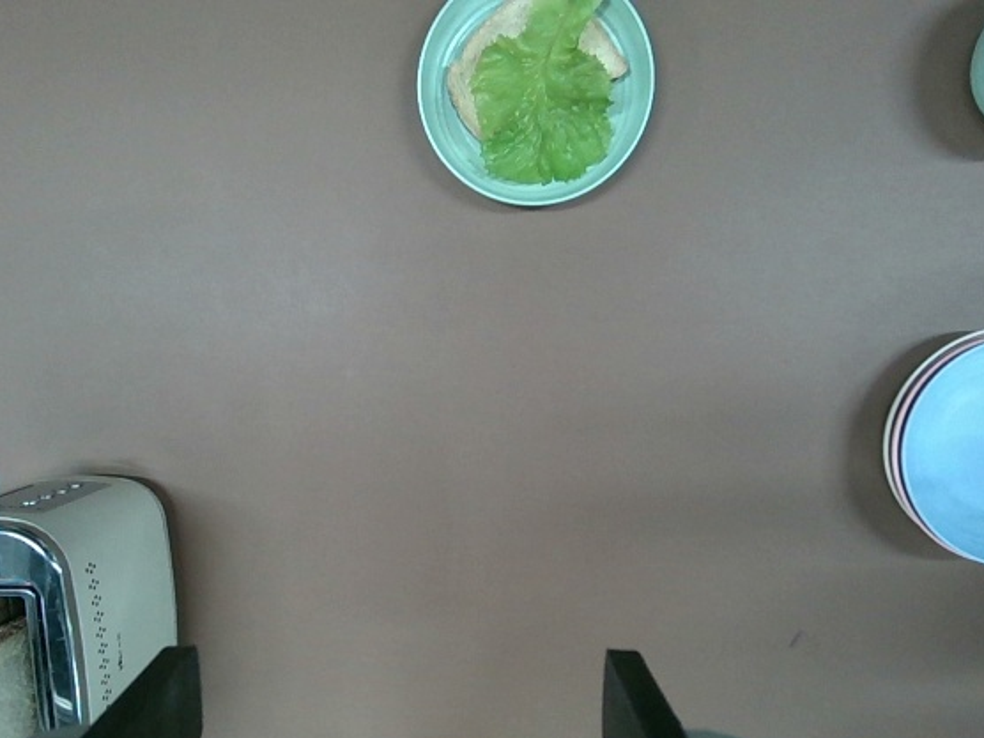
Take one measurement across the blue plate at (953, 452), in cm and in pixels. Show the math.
Real size ≈ 16.5 cm
Opposite edges: (953, 360), (953, 549)
Apparent size = 549 - 360 = 189 px
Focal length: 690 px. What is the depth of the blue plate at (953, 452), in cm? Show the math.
Depth = focal length * real size / apparent size = 690 * 16.5 / 189 = 60.2 cm
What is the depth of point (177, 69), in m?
0.61
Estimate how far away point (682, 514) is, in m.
0.64
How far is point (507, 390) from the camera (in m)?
0.63
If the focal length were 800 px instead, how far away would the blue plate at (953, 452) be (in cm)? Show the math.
Depth = focal length * real size / apparent size = 800 * 16.5 / 189 = 69.8 cm
